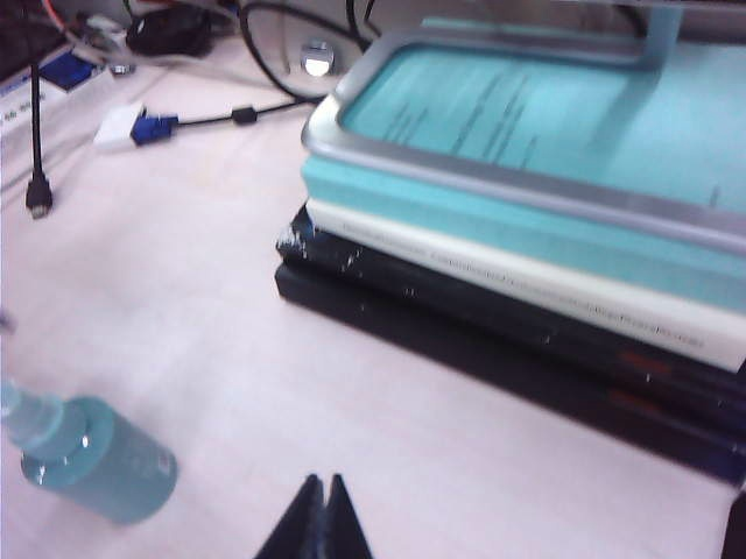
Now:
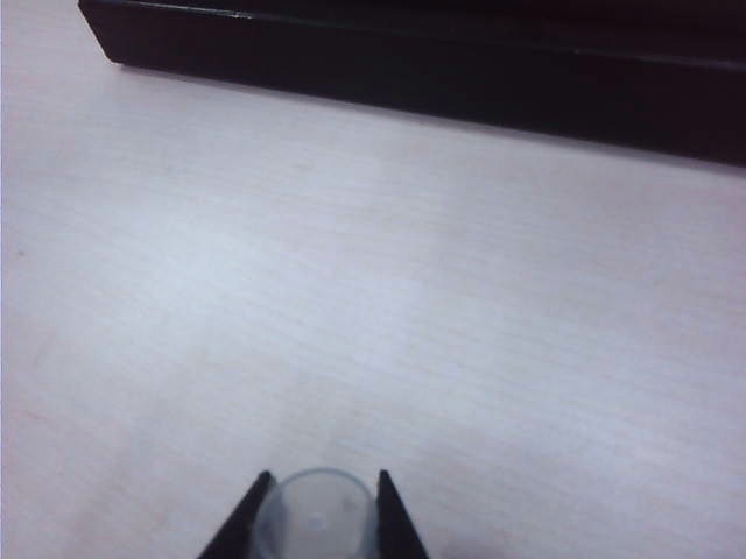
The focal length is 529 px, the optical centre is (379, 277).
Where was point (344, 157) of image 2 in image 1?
[411, 384]
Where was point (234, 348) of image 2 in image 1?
[351, 486]
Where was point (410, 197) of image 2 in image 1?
[444, 415]
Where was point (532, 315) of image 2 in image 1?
[496, 490]
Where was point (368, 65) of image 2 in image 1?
[429, 344]
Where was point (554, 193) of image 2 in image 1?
[514, 426]
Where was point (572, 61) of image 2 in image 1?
[524, 371]
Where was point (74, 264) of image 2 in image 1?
[265, 424]
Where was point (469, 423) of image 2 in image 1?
[462, 541]
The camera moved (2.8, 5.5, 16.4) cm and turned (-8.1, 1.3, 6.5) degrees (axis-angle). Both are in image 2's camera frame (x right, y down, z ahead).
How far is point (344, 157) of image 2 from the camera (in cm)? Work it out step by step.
Match in image 1: (411, 384)
Lens distortion: small
Corrected for the turn = (411, 384) rotated by (8.1, -1.3, -6.5) degrees = (406, 304)
Shift in y = 304 - 157 = 147 px
Pixels from centre = 304 - 277 = 27 px
Depth = (focal length * move down - pixels from centre * move ahead) / shift = (529 * 5.5 - 27 * 16.4) / 147 = (2909.5 - 442.8) / 147 = 2466.7 / 147 = 16.8 cm
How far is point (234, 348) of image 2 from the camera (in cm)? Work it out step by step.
Match in image 1: (351, 486)
Lens distortion: small
Corrected for the turn = (351, 486) rotated by (8.1, -1.3, -6.5) degrees = (359, 406)
Shift in x = 359 - 234 = 125 px
Pixels from centre = 359 - 379 = -20 px
Depth = (focal length * move right - pixels from centre * move ahead) / shift = (529 * 2.8 - (-20) * 16.4) / 125 = (1481.2 - (-328)) / 125 = 1809.2 / 125 = 14.5 cm
